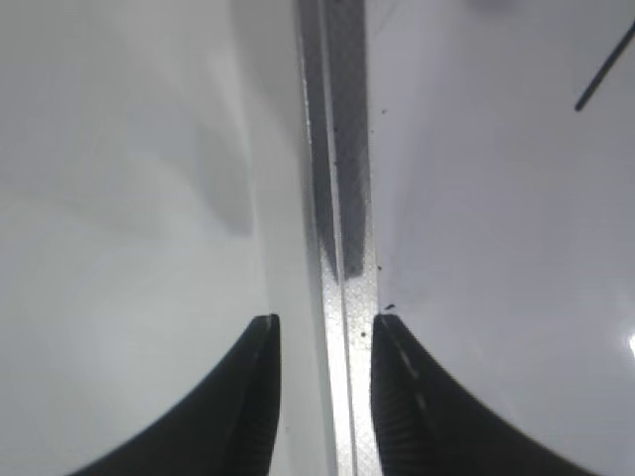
1. I need to know if the point at (317, 399) is closer than 100mm to the camera.
No.
2. Is distance camera to the point at (171, 437) smaller than 86mm?
Yes.
3. How long would a straight line from the point at (171, 437) to the point at (317, 399) be?
117mm.
4. depth from camera for the point at (60, 327)
159mm.
5. The point at (71, 286) is further than the point at (47, 41) by how much?
26mm.
6. 300mm — is the point at (362, 159) closer than that to the camera?
Yes.
